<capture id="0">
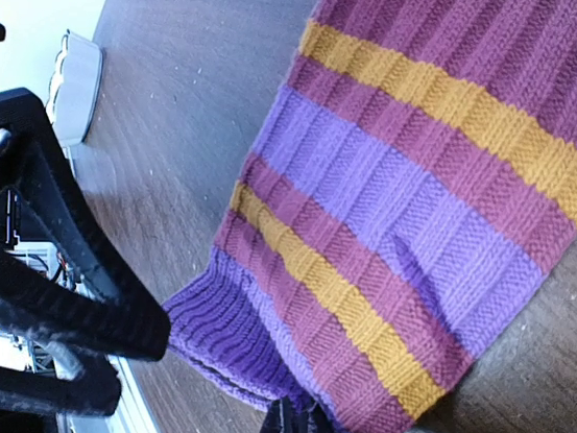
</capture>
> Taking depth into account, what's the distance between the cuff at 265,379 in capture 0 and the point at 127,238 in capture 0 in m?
0.157 m
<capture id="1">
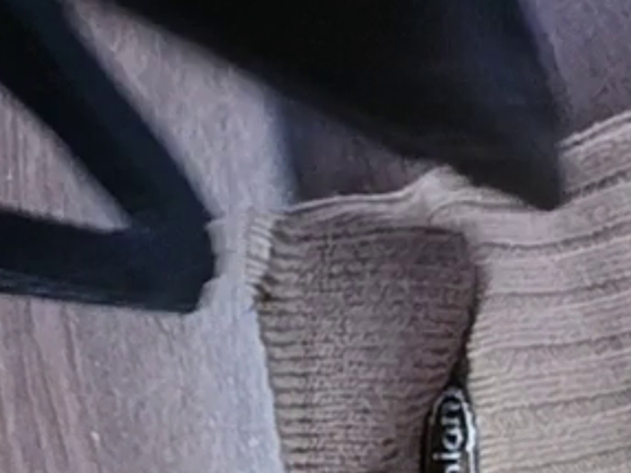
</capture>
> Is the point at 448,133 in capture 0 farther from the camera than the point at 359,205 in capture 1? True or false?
False
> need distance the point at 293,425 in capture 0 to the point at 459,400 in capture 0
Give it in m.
0.039 m
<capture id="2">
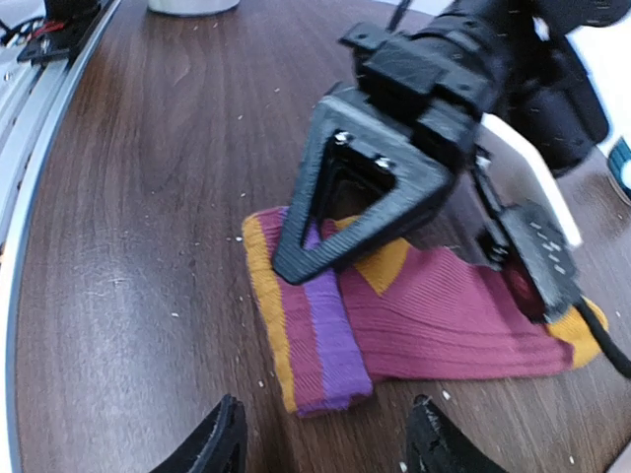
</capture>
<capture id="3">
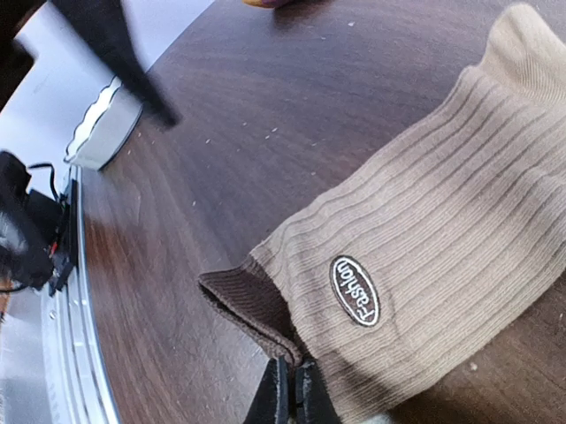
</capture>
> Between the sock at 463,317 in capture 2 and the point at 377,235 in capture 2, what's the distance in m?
0.077 m
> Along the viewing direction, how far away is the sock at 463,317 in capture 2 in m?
0.165 m
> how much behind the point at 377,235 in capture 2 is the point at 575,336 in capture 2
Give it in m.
0.027 m
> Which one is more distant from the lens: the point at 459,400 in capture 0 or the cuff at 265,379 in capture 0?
The cuff at 265,379 in capture 0
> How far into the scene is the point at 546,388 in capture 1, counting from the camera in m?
0.090 m
